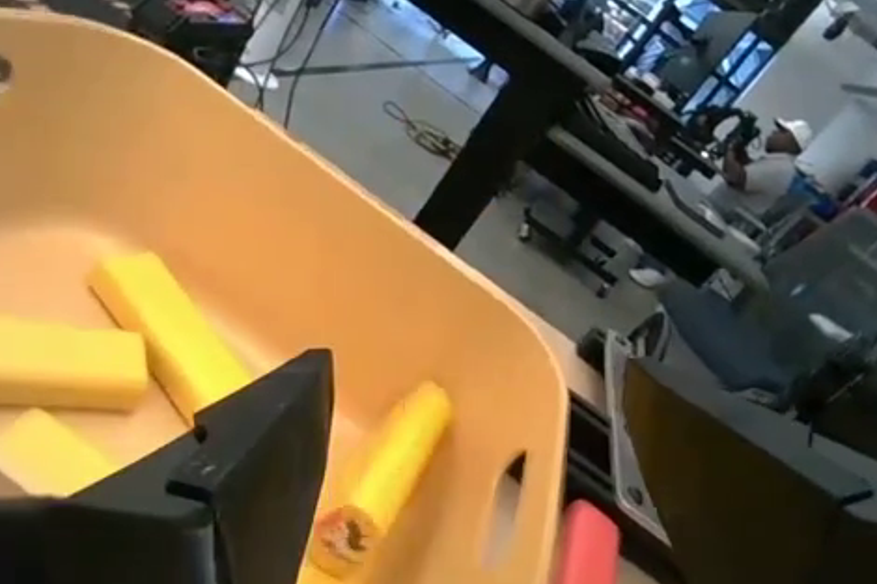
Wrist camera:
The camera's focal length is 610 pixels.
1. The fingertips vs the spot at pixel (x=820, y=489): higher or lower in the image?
Higher
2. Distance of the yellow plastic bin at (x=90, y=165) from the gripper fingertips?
About 18.9 centimetres
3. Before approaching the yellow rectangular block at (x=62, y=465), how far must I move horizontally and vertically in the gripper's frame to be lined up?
Left by 10.6 centimetres, then down by 4.1 centimetres
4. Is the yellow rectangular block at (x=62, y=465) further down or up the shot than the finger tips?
Down
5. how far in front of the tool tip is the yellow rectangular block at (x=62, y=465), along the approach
About 3.1 centimetres
